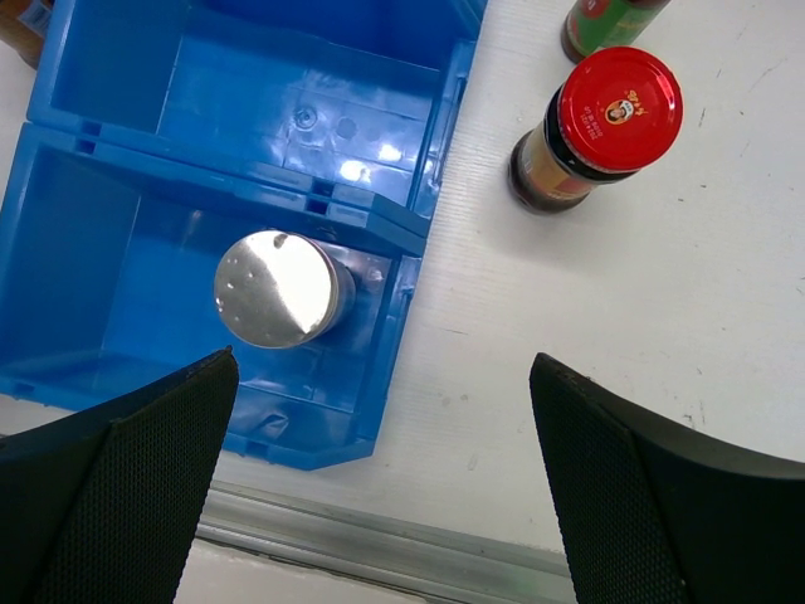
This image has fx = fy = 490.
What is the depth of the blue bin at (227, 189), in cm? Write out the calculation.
Real size ~ 24.1 cm
Opposite edges: (19, 140), (425, 243)
Size in pixels = sqrt((425 - 19)**2 + (243 - 140)**2) = 419 px
Depth = focal length * real size / size in pixels = 490 * 24.1 / 419 = 28.2 cm
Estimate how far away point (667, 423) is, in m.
0.094
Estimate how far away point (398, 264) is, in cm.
34.3
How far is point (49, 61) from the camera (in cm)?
27.4
